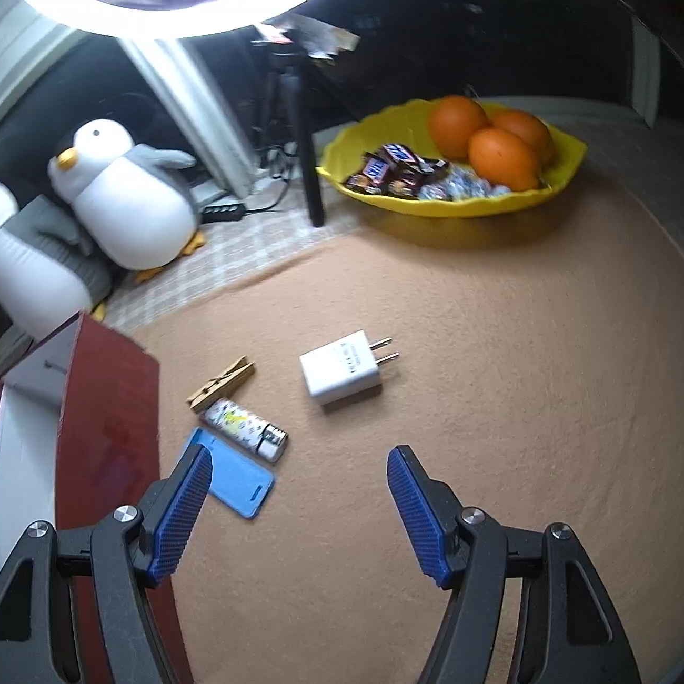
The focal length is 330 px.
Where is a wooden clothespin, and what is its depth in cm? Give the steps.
Position in the image: (242, 369)
Edge pixels: (190, 407), (252, 363)
Size in pixels = √((252 - 190)² + (407 - 363)²) = 76 px
True size ≈ 5.9 cm
Distance = focal length · true size / size in pixels = 330 · 5.9 / 76 = 25.6 cm
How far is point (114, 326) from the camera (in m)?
0.363
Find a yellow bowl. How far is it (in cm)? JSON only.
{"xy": [403, 122], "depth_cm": 29.3}
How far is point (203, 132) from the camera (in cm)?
28.7
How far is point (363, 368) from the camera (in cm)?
20.5
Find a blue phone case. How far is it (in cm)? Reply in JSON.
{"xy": [242, 483], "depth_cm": 22.0}
